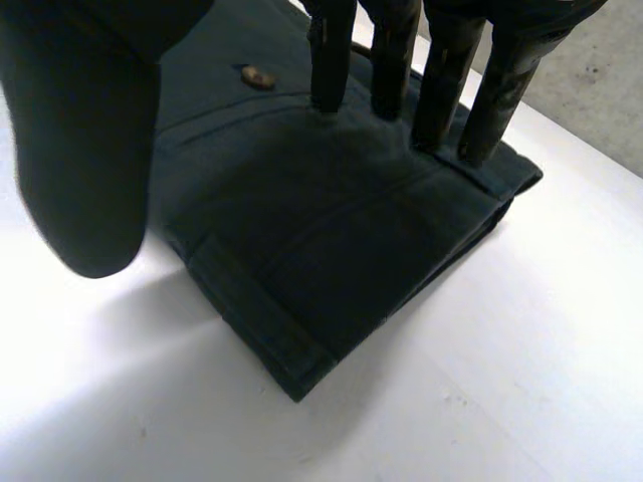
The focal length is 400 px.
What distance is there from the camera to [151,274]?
14.7 centimetres

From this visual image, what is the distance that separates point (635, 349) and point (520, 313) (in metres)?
0.08

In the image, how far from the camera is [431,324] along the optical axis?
18.1cm

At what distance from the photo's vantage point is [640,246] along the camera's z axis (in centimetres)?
33.1

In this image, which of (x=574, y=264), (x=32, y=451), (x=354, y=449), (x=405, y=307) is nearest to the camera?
(x=32, y=451)

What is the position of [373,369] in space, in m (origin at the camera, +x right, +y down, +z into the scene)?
(0.021, 0.051, 0.153)

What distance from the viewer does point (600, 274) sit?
10.80 inches

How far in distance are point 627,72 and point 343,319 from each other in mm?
578

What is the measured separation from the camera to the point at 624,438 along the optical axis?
6.93 inches

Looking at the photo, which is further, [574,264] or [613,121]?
[613,121]

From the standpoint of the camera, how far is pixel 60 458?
3.96 inches

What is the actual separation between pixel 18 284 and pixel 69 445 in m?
0.06

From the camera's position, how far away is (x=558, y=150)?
17.97 inches

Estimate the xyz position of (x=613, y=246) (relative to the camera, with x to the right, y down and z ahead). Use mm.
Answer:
(237, 7, 314)

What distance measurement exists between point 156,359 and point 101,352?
0.02 metres

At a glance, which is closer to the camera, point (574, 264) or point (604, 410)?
point (604, 410)

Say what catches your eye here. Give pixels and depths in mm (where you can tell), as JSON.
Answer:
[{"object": "shorts", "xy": [332, 242]}, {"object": "small brown button", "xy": [258, 76]}, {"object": "table", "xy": [502, 382], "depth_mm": 172}]

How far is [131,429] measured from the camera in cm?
10.9
